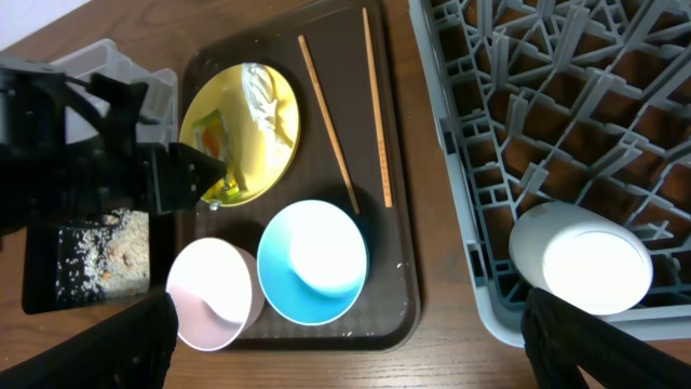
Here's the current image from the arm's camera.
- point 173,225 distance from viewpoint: 47.4 centimetres
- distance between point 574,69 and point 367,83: 19.8 centimetres
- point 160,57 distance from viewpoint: 54.8 centimetres
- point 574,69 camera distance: 30.5 centimetres
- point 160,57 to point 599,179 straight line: 59.8 centimetres
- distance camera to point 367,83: 39.4 centimetres
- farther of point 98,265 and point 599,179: point 98,265
